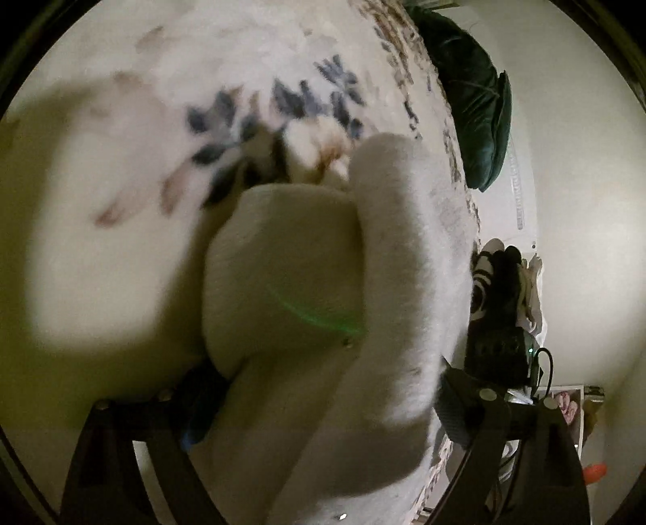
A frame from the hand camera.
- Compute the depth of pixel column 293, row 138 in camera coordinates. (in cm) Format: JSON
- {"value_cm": 10.6}
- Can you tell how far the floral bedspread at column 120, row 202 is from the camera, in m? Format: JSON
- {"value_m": 0.050}
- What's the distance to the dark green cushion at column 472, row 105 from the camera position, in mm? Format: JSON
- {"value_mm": 666}
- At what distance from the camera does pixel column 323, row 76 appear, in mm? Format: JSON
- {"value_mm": 124}
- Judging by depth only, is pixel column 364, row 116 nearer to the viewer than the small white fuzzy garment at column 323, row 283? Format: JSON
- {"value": false}
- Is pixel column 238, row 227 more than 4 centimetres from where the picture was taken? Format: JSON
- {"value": true}
